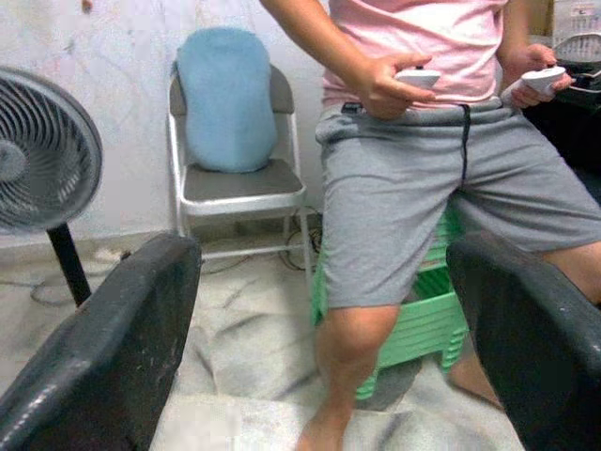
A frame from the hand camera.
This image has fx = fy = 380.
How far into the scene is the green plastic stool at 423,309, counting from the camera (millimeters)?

Its depth is about 843 mm.

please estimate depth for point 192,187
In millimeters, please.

Depth: 1159 mm.

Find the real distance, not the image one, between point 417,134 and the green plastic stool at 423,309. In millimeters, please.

Around 393 mm, point to point.

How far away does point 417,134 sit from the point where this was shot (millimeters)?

665 mm, roughly.

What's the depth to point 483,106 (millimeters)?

675 mm, roughly.

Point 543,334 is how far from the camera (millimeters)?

The camera is 66 mm from point 543,334.

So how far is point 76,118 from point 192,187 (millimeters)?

It comes to 558 mm.

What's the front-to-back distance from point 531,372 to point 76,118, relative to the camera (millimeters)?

Roughly 534 mm.

